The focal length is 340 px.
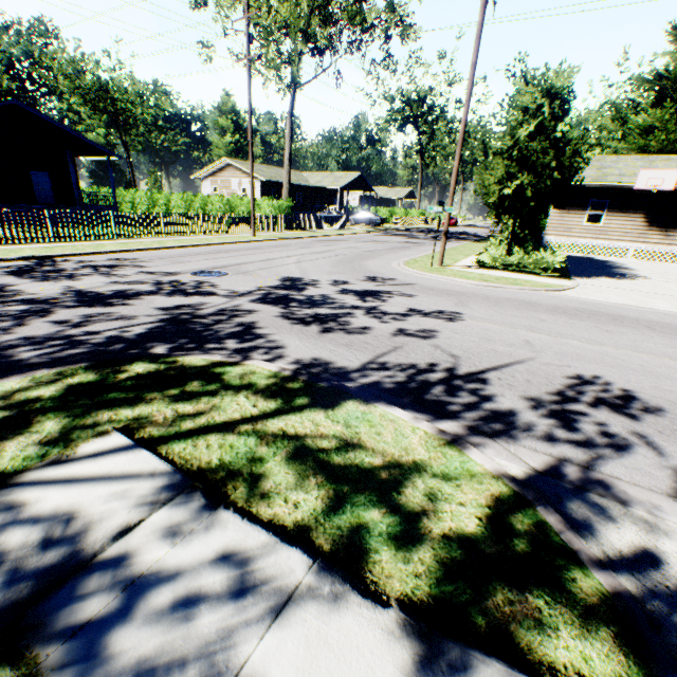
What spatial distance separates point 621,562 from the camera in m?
2.33

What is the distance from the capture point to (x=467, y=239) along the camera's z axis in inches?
1236

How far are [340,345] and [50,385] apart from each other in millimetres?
3845

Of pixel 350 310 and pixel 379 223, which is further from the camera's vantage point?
pixel 379 223

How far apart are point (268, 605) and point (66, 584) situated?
1169 millimetres

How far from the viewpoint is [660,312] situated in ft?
30.3

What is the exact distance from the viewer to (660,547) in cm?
247

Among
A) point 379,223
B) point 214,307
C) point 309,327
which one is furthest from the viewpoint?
point 379,223

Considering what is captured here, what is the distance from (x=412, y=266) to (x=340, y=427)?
11.4m

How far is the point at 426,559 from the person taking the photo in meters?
2.21

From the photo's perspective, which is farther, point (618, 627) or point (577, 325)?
point (577, 325)

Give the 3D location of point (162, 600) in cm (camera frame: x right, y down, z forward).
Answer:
(-99, 147, 189)

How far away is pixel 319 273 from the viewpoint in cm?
1153

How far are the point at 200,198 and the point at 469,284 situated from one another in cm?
2653

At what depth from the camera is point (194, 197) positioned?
99.4 ft

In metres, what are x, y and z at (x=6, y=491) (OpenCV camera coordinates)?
(-2.45, 1.13, 2.50)

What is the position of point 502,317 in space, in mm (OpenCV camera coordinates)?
(3827, -480, 7875)

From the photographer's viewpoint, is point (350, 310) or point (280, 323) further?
point (350, 310)

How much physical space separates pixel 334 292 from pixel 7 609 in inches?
315

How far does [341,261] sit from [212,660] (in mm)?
13442

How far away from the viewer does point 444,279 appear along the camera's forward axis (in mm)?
11852

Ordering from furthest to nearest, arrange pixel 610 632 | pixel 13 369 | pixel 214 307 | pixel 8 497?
pixel 214 307, pixel 13 369, pixel 8 497, pixel 610 632

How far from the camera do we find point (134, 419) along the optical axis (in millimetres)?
3383
